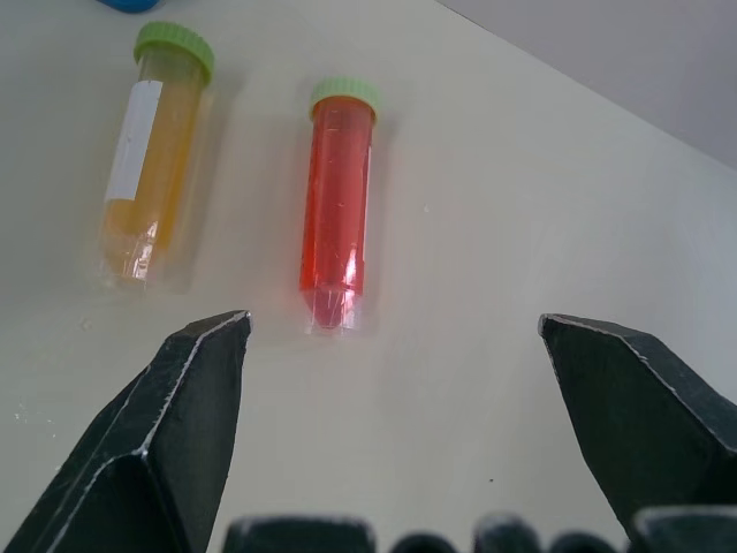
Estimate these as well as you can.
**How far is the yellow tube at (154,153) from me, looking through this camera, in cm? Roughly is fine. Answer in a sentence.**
The depth of the yellow tube at (154,153) is 20 centimetres.

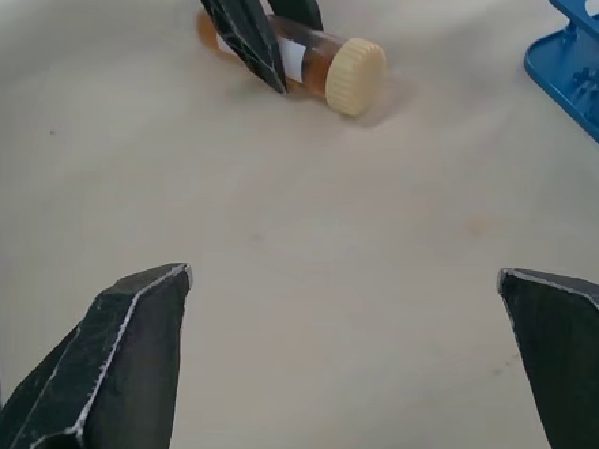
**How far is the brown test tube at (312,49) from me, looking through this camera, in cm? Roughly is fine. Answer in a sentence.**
The depth of the brown test tube at (312,49) is 25 centimetres.

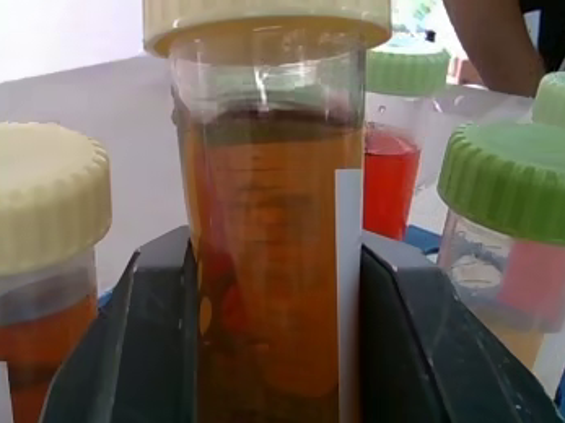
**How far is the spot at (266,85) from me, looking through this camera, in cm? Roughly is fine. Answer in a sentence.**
The depth of the spot at (266,85) is 8 centimetres.

